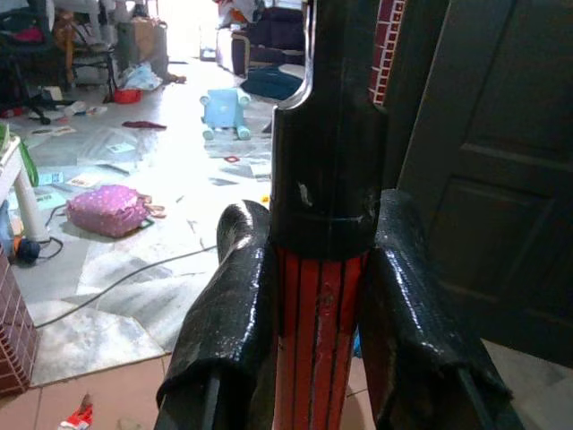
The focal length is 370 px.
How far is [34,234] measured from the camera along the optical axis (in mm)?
1285

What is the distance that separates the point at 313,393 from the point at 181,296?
1.179m

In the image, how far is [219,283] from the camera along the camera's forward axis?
69 mm

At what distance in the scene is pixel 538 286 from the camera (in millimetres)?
1001

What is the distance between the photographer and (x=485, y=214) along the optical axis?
96.3cm

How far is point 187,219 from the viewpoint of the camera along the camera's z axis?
1.576m

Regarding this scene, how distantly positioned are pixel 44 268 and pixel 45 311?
0.208 metres

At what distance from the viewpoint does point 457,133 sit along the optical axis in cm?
90.5

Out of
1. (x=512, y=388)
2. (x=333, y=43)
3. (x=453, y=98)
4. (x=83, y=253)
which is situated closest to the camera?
(x=333, y=43)

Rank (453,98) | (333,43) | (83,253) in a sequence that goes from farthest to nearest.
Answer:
(83,253)
(453,98)
(333,43)

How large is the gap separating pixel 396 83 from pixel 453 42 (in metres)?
0.149

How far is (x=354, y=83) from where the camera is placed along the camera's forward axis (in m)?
0.063

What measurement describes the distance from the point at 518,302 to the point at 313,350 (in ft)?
3.869

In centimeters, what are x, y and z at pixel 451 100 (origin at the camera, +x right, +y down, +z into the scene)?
(39.3, -27.0, 88.0)

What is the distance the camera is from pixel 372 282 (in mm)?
74

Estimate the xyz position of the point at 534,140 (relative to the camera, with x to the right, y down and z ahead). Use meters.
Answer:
(0.580, -0.171, 0.861)

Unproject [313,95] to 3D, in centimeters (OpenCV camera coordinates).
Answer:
(0.4, -2.1, 6.4)

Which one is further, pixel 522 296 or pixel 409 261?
pixel 522 296

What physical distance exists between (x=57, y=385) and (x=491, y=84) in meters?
1.268

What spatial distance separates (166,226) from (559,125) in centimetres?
133.5

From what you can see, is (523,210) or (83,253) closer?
(523,210)

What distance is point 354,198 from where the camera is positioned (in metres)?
0.069

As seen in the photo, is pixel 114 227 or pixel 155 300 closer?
pixel 155 300
